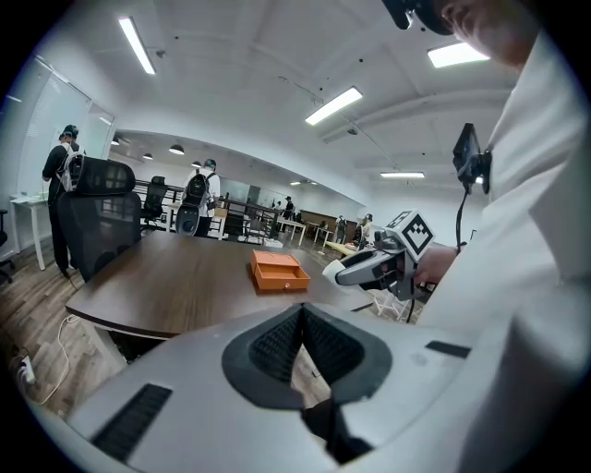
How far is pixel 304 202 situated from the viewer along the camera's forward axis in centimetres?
565.2

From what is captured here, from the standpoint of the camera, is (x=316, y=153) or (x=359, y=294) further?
(x=316, y=153)

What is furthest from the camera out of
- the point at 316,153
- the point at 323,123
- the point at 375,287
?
the point at 316,153

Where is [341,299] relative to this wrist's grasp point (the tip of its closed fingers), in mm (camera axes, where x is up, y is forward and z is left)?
(-262, 528, -211)

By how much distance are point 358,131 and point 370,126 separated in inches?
13.20

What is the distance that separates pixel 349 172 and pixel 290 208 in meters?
2.49

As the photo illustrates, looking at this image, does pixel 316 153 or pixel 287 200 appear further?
pixel 287 200

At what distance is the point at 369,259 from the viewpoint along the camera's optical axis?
23.5cm

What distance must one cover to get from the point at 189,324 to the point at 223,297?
162 mm

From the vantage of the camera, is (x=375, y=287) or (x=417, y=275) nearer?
(x=417, y=275)

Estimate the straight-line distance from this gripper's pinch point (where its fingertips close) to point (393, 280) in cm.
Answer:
20.4

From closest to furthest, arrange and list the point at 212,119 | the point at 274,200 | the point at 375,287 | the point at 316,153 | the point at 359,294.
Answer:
the point at 375,287, the point at 359,294, the point at 212,119, the point at 316,153, the point at 274,200

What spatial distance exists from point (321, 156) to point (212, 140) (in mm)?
2992

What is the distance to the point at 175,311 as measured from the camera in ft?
0.94

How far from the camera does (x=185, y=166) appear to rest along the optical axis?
3851mm

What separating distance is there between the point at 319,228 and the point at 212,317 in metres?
5.21

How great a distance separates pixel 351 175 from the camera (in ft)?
14.91

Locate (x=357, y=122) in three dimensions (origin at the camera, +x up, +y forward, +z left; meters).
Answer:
(2.475, 2.382, -1.319)

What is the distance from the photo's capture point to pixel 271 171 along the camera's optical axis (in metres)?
4.86

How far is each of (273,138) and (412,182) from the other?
429.1 cm

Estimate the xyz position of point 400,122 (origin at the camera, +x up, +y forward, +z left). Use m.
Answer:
(2.172, 1.835, -1.966)

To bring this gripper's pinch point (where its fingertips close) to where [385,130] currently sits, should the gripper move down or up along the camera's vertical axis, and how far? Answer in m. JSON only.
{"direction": "up", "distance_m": 2.308}

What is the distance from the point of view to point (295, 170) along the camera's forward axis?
144.06 inches

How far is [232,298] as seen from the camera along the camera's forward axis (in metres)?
0.44

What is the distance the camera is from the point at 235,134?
269.4cm

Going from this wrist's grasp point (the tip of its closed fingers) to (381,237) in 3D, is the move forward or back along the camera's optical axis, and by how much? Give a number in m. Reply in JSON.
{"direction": "forward", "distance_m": 0.143}

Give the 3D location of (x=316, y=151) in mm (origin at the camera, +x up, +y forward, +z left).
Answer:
(2519, 3718, -568)
